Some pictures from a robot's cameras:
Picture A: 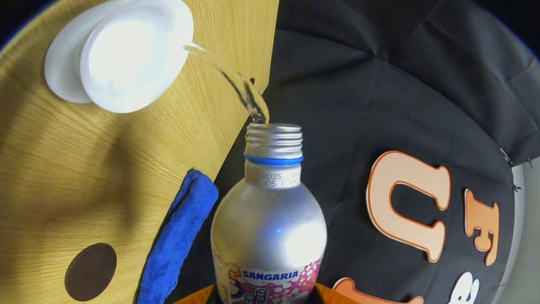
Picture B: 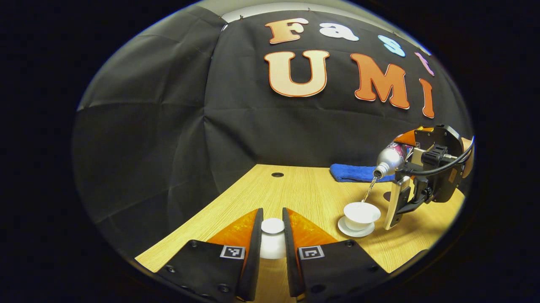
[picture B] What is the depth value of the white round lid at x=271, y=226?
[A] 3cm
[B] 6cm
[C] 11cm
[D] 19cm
C
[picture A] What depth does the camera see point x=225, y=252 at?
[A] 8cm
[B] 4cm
A
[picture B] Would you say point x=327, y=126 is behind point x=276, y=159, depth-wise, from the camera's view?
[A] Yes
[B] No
B
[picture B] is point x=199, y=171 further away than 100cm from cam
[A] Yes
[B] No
B
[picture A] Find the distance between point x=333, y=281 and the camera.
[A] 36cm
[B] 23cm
A
